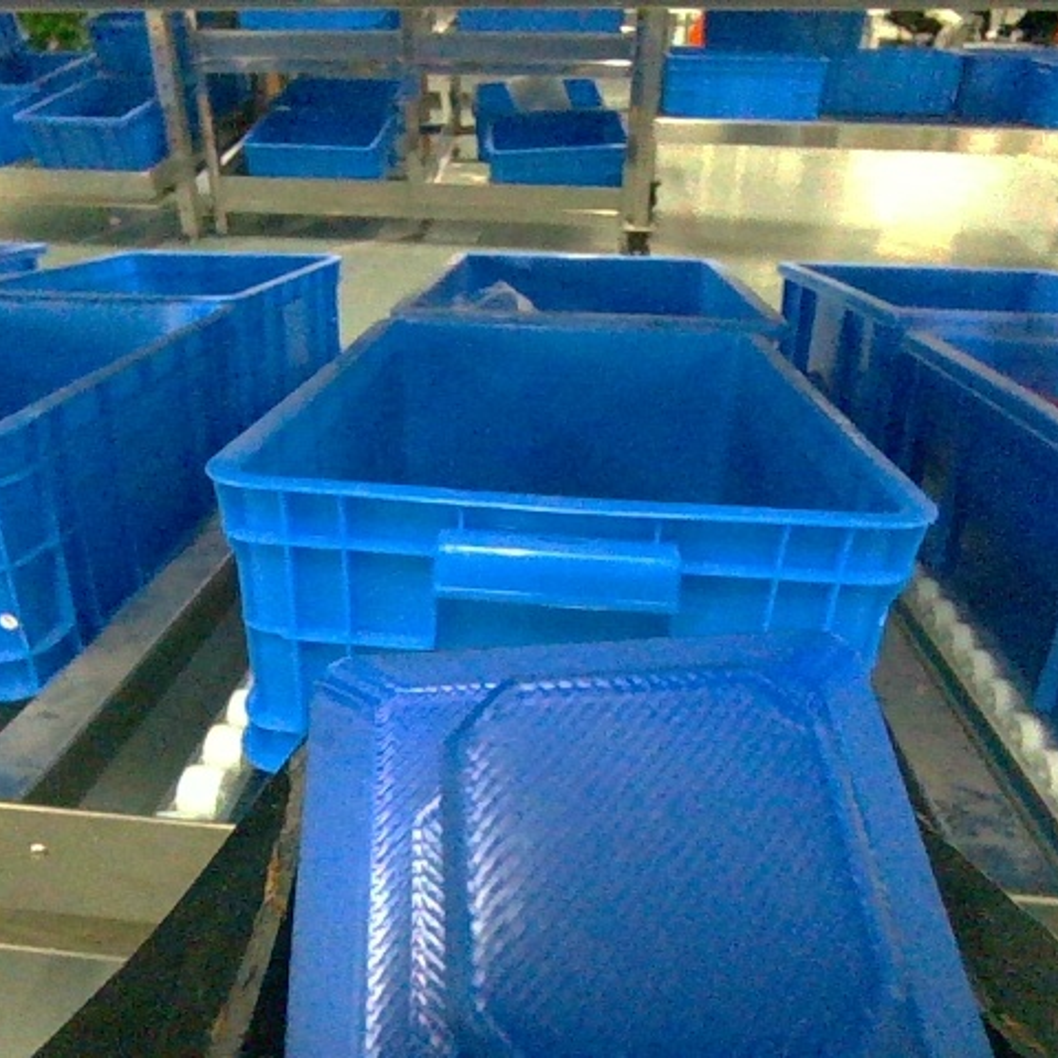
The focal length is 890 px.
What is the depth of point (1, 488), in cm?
45.6
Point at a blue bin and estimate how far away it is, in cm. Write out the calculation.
Position in the image: (578, 849)
Endpoints: (303, 846), (922, 846)
Size in pixels = 922 − 303 = 619 px
Physical size ≈ 4.5 cm
Distance from the camera = focal length × physical size ÷ size in pixels = 890 × 4.5 ÷ 619 = 6.5 cm
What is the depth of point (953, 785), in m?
0.434
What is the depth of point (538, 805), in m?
0.065
